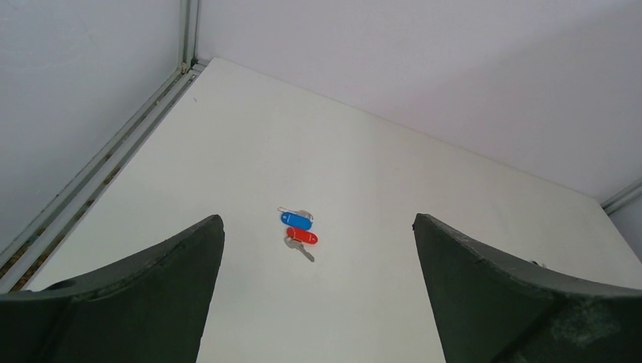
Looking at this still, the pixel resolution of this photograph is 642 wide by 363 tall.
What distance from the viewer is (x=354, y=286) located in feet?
1.51

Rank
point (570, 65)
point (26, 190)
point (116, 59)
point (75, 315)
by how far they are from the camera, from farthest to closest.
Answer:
point (570, 65) > point (116, 59) > point (26, 190) > point (75, 315)

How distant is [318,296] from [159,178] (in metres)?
0.28

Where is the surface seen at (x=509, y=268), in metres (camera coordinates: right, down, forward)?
(0.048, 0.022, 0.084)

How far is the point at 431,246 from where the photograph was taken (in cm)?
12.9

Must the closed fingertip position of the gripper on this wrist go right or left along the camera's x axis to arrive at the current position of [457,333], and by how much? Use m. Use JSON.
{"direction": "right", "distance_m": 0.045}

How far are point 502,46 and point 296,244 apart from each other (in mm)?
576

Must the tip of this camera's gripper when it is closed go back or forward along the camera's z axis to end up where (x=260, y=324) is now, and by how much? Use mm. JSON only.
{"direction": "forward", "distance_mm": 235}

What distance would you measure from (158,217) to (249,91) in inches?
14.09

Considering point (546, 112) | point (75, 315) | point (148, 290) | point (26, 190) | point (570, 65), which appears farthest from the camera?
point (546, 112)

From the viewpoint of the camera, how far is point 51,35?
1.141 ft

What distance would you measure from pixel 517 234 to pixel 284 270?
1.666 ft

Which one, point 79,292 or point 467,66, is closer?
point 79,292

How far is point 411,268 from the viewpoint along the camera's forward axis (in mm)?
517

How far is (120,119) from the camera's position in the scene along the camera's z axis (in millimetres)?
540

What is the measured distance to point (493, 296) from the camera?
8.2 centimetres

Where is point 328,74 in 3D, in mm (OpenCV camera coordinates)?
(12, -248, 739)

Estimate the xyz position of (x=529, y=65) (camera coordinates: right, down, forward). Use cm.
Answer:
(43.3, -25.0, 68.0)

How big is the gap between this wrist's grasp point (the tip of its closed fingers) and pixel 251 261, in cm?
31.2

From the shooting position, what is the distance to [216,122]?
590mm

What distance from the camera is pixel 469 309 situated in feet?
0.31

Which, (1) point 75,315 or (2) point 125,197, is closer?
(1) point 75,315

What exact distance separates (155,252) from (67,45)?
41.0 centimetres

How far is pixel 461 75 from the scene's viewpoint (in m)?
0.71

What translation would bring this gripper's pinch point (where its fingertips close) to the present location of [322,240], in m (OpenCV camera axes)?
(0.000, 0.069, 0.345)

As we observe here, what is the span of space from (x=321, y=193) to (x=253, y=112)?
8.90 inches
